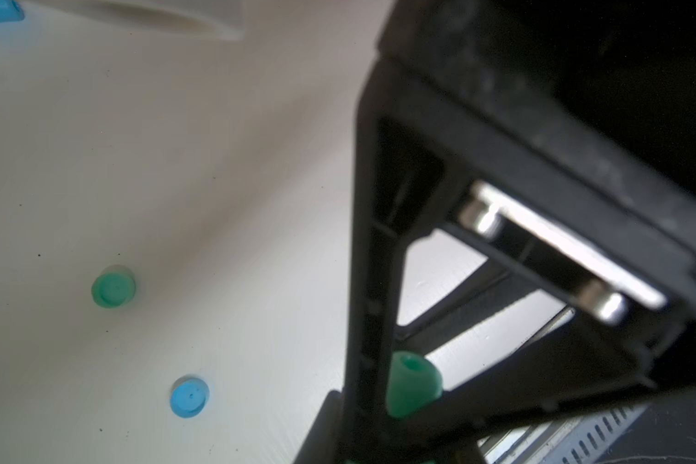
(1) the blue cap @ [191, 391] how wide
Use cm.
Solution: 2.7 cm
